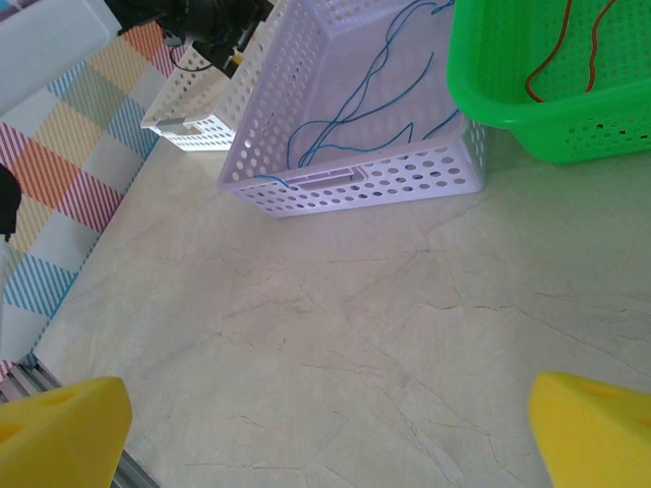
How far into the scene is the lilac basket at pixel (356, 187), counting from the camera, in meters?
Depth: 0.360 m.
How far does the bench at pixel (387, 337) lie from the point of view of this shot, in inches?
12.5 in.
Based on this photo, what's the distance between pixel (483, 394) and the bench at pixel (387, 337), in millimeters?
Around 83 mm.
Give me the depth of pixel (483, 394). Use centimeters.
That's 26.1 cm.
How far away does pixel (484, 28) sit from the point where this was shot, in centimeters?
Looks like 29.9 cm.
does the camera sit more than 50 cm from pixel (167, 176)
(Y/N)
Y
